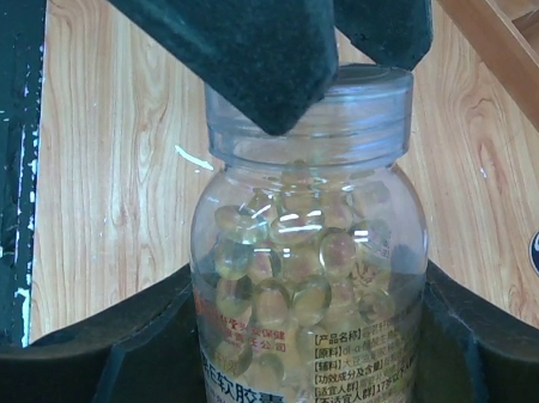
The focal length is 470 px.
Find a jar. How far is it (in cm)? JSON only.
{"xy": [308, 255], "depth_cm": 8.2}
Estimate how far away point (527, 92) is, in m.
0.41
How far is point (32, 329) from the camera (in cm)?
30.7
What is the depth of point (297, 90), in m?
0.07
